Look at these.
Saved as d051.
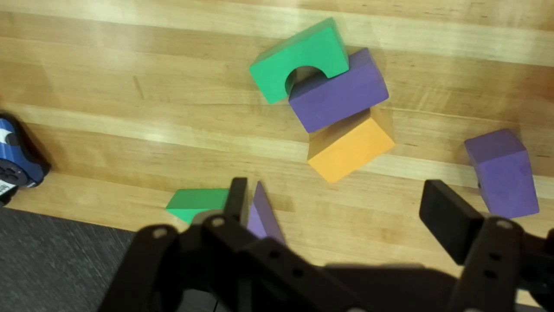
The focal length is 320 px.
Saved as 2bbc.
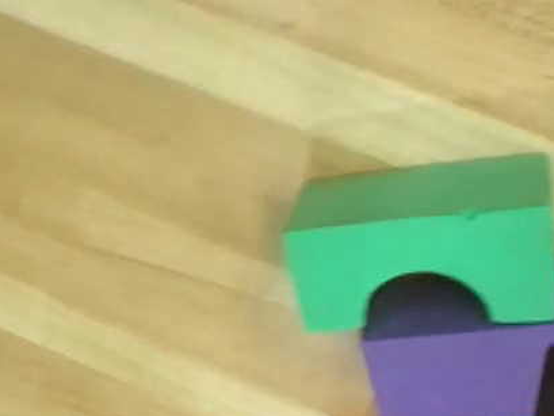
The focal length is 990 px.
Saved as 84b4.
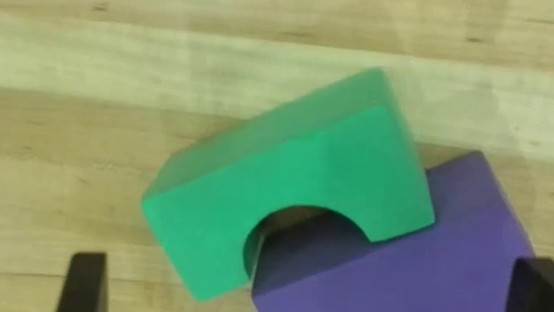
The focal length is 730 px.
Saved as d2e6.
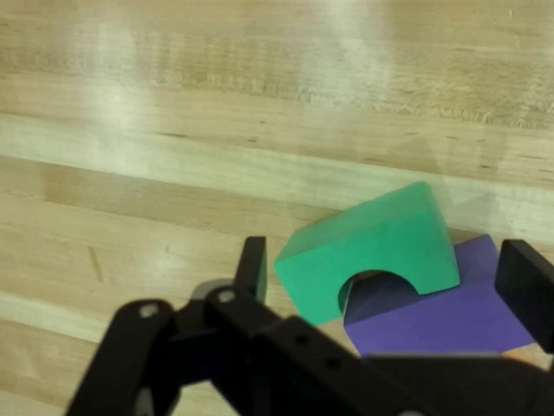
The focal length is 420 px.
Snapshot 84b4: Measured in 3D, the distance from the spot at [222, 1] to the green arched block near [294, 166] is 5.9 cm.
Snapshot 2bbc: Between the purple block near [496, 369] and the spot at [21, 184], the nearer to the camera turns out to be the purple block near [496, 369].
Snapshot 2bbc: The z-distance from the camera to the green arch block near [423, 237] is 30.2 cm.
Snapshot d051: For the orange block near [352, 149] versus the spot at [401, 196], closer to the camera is the orange block near [352, 149].
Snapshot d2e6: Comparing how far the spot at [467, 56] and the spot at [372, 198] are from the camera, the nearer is the spot at [467, 56].
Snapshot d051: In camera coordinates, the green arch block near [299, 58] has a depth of 25.3 cm.
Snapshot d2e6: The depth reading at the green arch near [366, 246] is 17.8 cm.
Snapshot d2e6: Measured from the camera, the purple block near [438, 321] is 17.8 cm away.
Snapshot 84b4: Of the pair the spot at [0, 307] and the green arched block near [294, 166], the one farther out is the spot at [0, 307].
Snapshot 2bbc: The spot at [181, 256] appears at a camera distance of 36.4 cm.
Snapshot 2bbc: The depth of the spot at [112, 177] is 35.5 cm.
